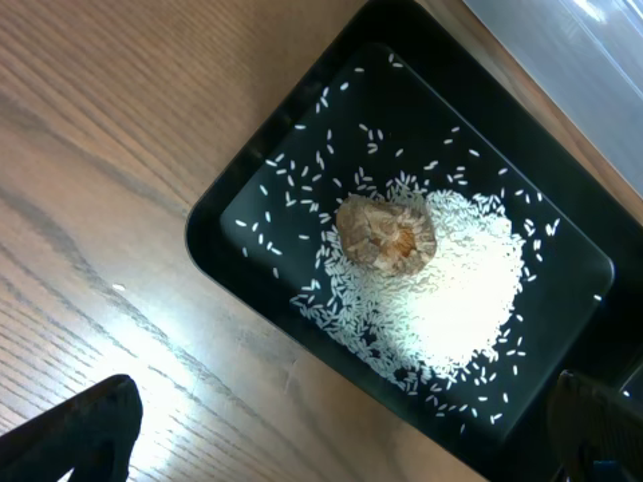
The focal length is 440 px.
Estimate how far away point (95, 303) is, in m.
0.248
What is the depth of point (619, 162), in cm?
31.2
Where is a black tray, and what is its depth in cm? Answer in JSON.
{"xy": [415, 98], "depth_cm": 28.3}
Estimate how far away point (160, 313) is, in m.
0.256
